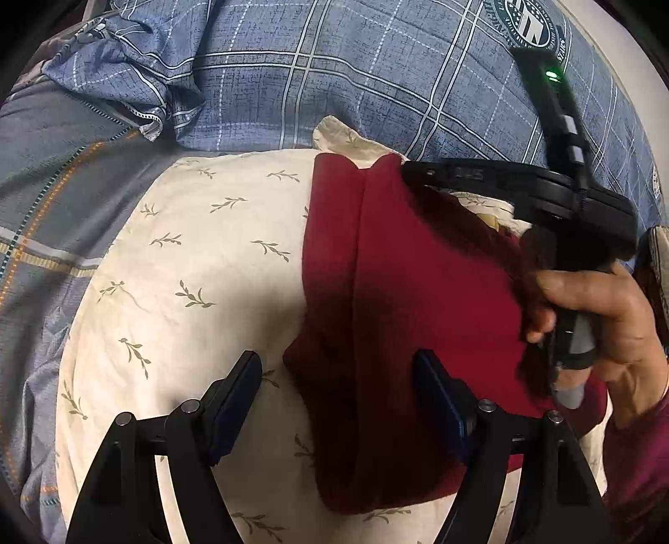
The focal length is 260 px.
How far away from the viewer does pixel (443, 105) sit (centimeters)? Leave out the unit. 21.0
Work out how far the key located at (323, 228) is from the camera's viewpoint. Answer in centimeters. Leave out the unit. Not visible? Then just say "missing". missing
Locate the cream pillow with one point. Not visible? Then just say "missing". (201, 268)
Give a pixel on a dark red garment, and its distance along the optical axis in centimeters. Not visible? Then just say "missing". (402, 301), 12.2 centimetres
